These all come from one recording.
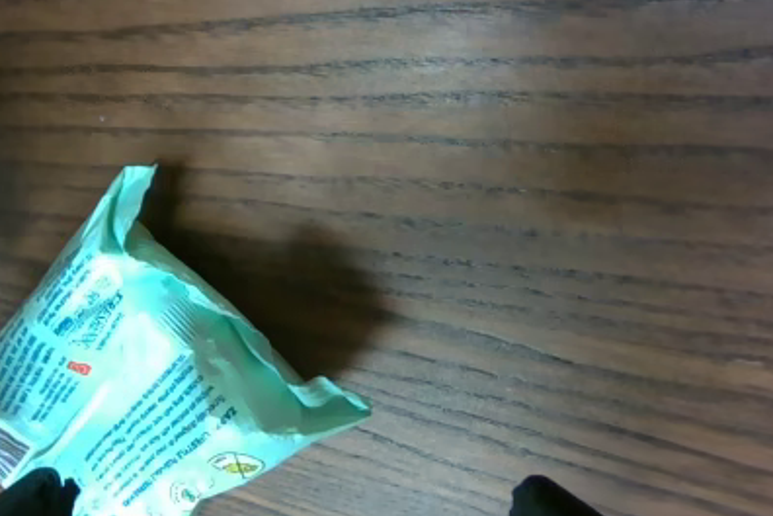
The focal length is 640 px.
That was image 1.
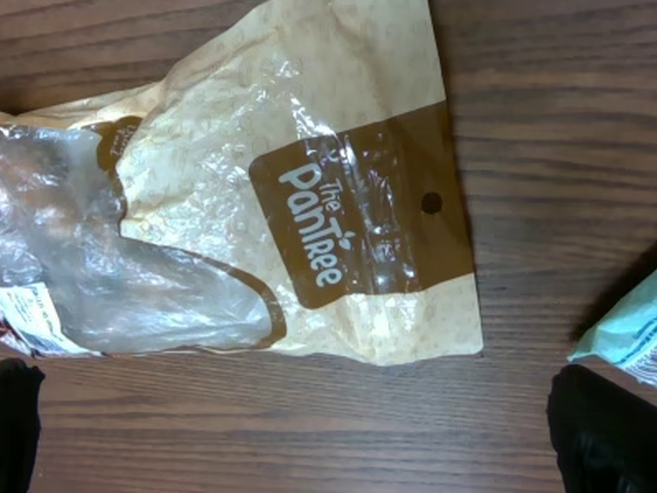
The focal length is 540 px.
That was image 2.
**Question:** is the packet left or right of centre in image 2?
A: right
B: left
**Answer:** B

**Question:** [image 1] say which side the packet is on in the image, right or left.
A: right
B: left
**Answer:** B

